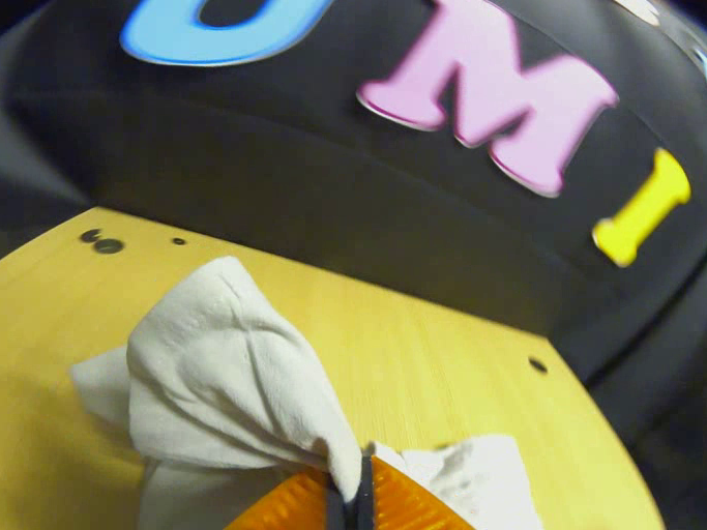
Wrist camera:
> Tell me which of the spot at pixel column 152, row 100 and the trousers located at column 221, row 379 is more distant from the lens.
That's the spot at pixel column 152, row 100.
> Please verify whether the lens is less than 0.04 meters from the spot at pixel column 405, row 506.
No
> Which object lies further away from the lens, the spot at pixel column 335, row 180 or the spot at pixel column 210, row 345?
The spot at pixel column 335, row 180 is further.
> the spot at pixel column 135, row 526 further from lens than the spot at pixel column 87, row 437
No
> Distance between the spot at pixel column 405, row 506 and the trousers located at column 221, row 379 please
Best guess: 0.082 meters.
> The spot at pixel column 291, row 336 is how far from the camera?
Depth: 0.118 meters.
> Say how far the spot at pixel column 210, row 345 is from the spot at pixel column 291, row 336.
They're about 0.031 meters apart.
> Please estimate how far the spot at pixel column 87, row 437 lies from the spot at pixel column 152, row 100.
approx 0.504 meters
